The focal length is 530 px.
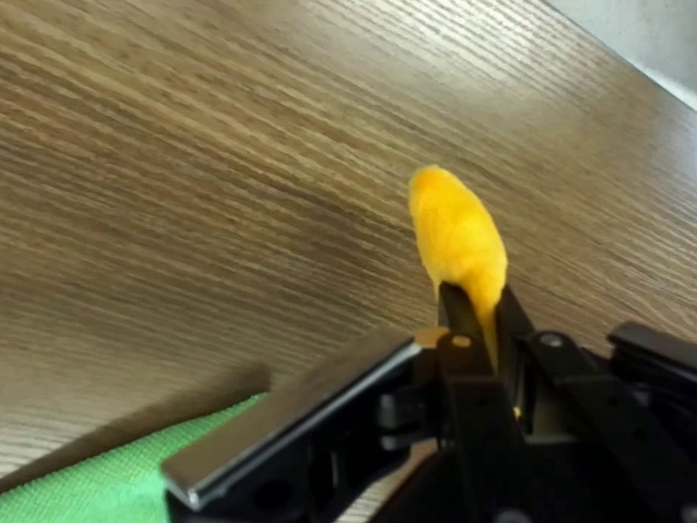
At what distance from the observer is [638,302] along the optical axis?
28.7 centimetres

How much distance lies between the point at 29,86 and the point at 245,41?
0.238 feet

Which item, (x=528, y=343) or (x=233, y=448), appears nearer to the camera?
(x=233, y=448)

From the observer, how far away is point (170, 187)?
211 millimetres

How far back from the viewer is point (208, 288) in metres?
0.229

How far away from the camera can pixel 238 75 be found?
20.1 cm

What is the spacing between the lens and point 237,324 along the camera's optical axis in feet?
0.779

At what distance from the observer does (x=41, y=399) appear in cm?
22.8

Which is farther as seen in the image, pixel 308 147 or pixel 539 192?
pixel 539 192

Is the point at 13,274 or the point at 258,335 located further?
the point at 258,335

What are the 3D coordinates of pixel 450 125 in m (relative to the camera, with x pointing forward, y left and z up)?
(0.227, -0.044, 0.059)

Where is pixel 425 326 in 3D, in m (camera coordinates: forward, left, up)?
(0.259, -0.038, -0.032)

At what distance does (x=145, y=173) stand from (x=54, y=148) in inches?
1.16

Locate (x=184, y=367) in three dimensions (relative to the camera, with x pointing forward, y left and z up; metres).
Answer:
(0.238, 0.071, -0.046)

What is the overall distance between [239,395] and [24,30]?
0.161 metres

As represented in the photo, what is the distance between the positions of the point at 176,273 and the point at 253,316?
3.7 centimetres

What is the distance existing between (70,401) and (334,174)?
14.4 cm

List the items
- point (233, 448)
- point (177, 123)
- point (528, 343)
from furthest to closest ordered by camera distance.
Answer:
point (177, 123)
point (528, 343)
point (233, 448)

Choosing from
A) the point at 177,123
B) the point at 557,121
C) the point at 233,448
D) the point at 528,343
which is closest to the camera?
the point at 233,448

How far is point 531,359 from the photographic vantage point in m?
0.116

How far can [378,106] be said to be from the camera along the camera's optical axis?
217 mm

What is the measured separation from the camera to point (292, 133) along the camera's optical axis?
8.39 inches

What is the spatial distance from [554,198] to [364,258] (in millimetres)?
98
